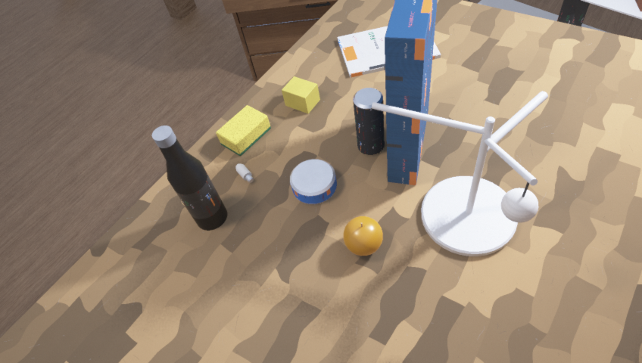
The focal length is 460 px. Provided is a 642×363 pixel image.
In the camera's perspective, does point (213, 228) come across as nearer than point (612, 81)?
Yes

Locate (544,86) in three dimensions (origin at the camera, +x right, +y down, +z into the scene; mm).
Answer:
(463, -197, 944)

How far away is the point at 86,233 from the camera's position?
194.3 centimetres

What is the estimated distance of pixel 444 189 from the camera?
80.8cm

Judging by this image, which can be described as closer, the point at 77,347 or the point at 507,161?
the point at 507,161

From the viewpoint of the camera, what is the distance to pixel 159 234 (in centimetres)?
84.7

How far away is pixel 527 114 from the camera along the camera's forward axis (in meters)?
0.659

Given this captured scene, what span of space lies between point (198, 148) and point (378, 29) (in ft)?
1.720

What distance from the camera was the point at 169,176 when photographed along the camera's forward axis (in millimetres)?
724

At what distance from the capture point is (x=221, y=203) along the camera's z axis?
2.700 ft

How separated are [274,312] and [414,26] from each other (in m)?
0.476

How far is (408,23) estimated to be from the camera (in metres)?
0.609

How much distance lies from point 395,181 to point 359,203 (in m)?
0.080

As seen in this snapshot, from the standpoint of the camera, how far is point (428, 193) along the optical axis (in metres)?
0.808

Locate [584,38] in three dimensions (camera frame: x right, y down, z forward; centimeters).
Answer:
(58.8, -32.0, 101.6)

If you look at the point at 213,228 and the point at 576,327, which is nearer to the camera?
the point at 576,327

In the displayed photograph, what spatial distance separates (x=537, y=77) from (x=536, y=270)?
453mm

